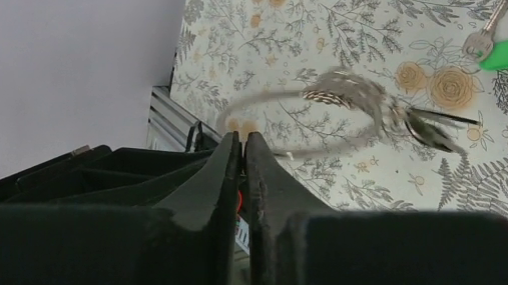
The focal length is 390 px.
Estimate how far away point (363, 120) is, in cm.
41.4
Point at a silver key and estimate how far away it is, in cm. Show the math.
Pixel: (479, 43)
Opposite edges: (472, 58), (500, 2)
Size in the image = √((500 - 472)² + (58 - 2)²) = 63 px
Actual size ≈ 4.9 cm
Depth = focal length × actual size / size in the image = 390 × 4.9 / 63 = 30.3 cm
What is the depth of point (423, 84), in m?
0.362
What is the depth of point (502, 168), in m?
0.310
